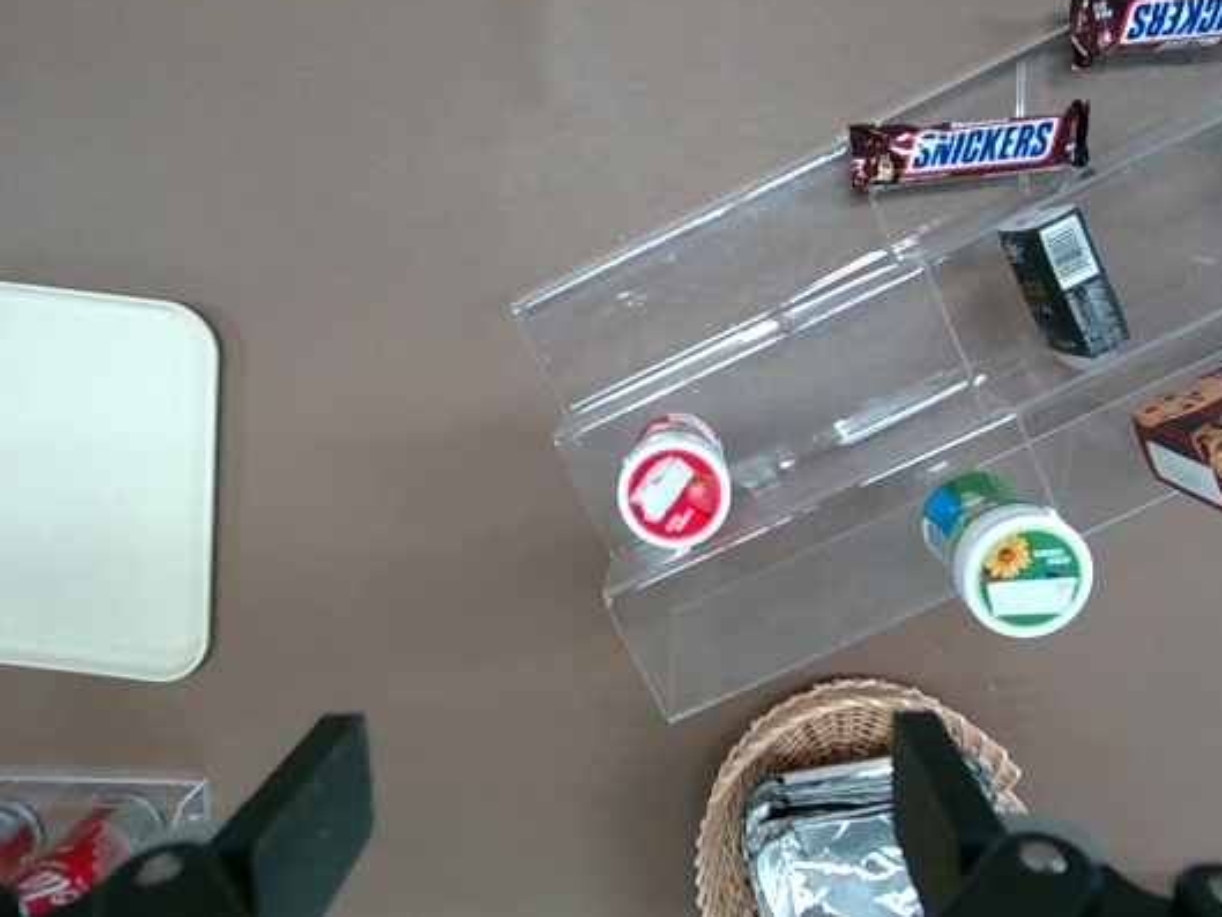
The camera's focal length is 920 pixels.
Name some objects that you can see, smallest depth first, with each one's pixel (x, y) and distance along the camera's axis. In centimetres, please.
white green lidded jar: [1022, 569]; 35.6 cm
small black box: [1052, 252]; 43.8 cm
Snickers bar: [881, 155]; 50.3 cm

